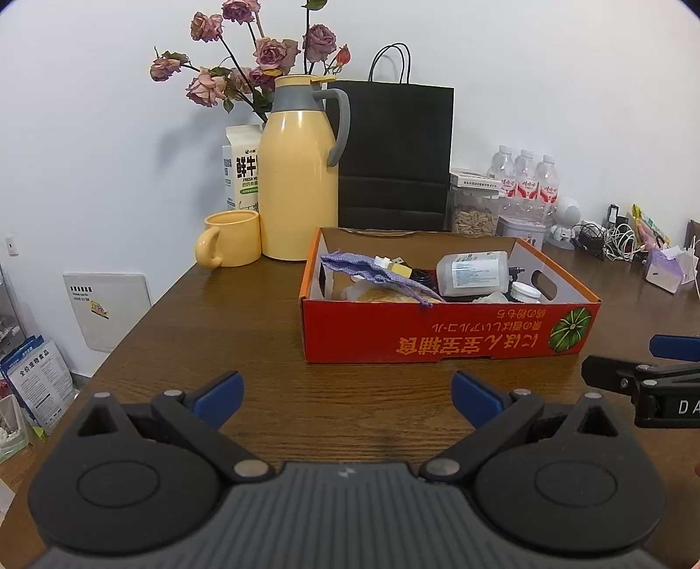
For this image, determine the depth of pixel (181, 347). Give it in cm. 32.2 cm
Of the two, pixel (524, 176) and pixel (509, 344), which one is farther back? pixel (524, 176)
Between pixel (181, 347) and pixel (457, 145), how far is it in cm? 68.9 cm
